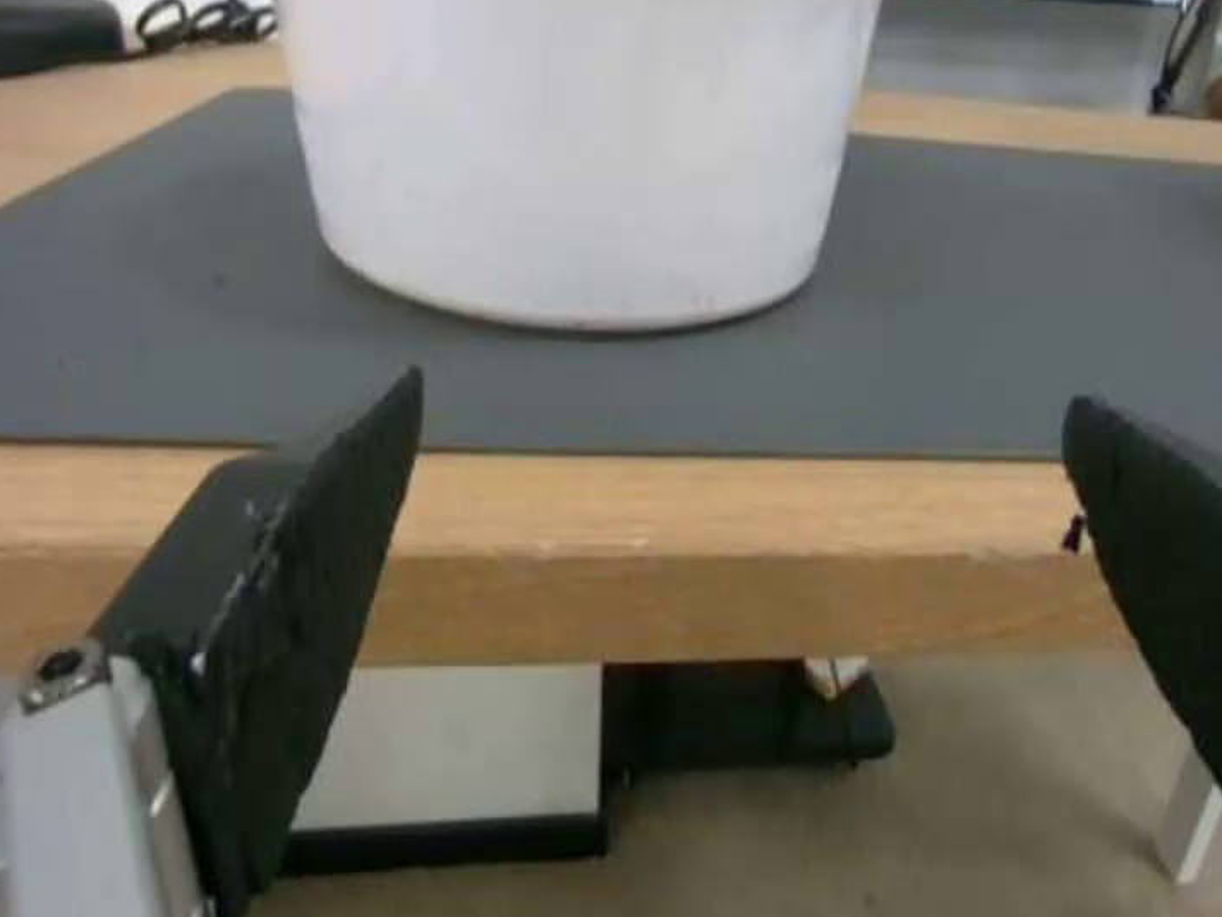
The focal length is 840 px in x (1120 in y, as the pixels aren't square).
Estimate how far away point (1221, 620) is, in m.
0.092
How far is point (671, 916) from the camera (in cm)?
104.2
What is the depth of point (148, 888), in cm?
6.1
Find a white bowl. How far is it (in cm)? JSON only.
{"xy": [575, 107], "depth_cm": 23.8}
